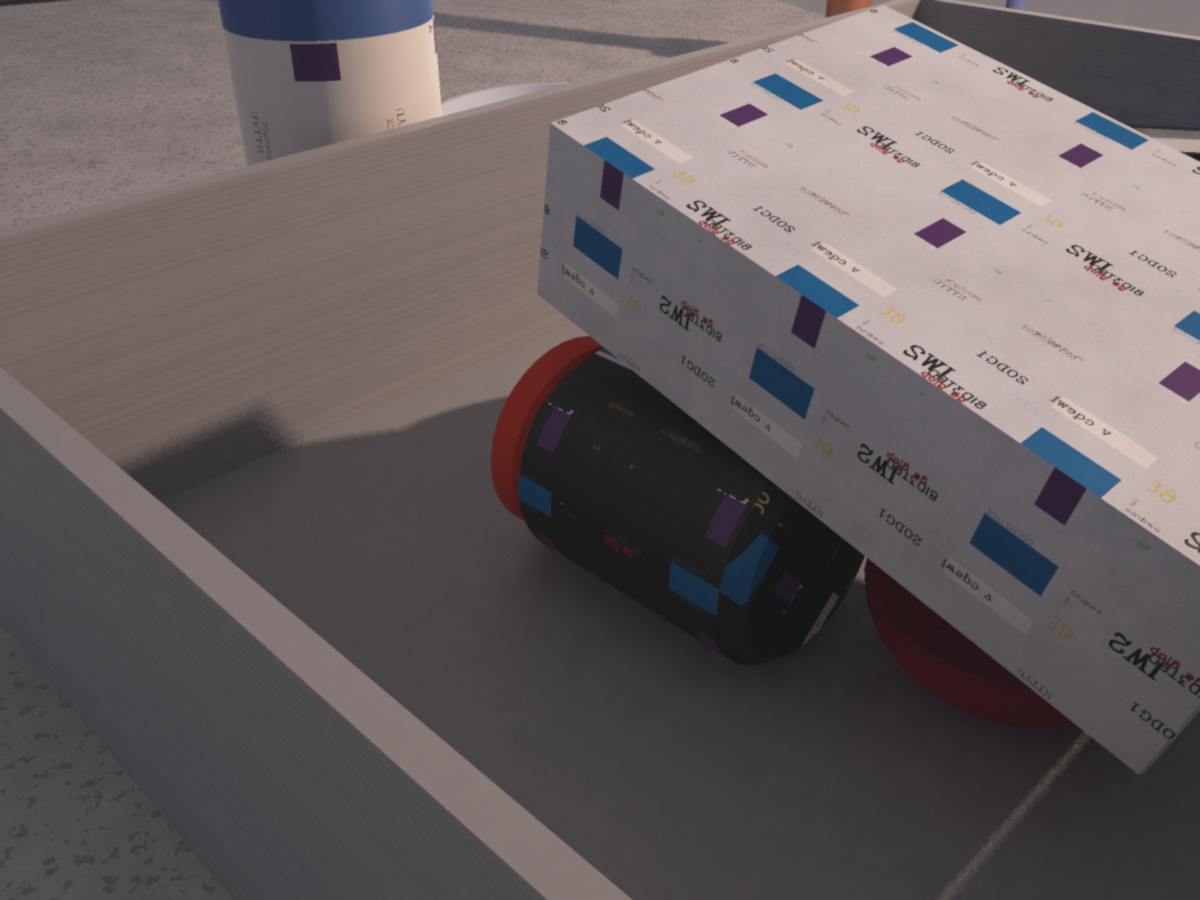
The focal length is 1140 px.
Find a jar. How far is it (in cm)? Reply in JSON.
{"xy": [664, 507], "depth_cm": 33.6}
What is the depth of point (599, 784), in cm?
32.4
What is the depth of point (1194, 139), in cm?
42.8
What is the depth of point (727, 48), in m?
0.585
